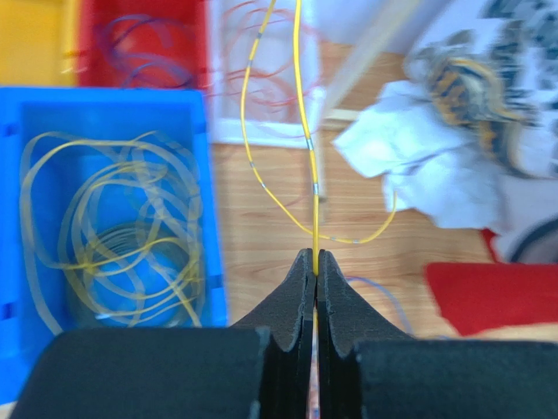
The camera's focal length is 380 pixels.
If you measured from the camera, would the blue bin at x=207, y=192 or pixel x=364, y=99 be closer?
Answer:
the blue bin at x=207, y=192
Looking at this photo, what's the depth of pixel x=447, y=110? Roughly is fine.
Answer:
414 mm
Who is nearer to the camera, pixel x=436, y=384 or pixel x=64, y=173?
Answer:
pixel x=436, y=384
